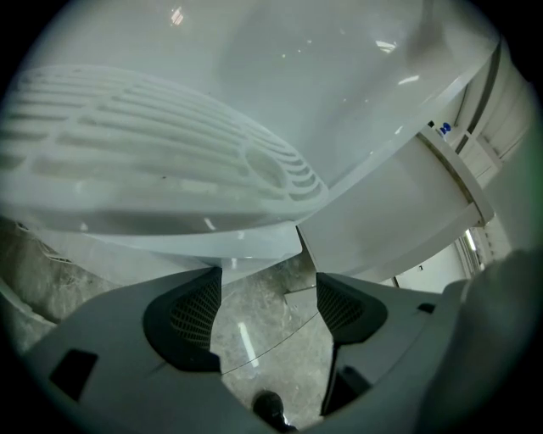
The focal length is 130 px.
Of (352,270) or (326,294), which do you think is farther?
(352,270)

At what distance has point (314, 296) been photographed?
43.9 centimetres

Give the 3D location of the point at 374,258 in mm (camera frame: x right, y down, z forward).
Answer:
(312, 134, 325)

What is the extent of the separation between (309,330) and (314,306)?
5.22 inches

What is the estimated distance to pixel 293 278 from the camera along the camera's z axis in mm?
619

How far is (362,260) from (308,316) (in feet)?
1.39

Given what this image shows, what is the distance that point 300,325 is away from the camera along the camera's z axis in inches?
18.89

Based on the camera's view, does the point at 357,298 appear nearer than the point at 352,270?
Yes

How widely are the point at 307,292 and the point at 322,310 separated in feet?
1.51

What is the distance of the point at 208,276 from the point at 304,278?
708 mm

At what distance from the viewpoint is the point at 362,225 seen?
1.196ft

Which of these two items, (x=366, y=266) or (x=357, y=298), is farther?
(x=366, y=266)

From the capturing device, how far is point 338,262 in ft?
1.35

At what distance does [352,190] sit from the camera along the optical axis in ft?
1.29

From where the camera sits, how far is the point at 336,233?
42.8 centimetres

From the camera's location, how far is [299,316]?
1.648 feet

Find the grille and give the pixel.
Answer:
(169, 144)

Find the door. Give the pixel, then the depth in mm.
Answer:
(382, 225), 320 mm

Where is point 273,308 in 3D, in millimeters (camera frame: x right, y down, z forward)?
(0, 391, 460)
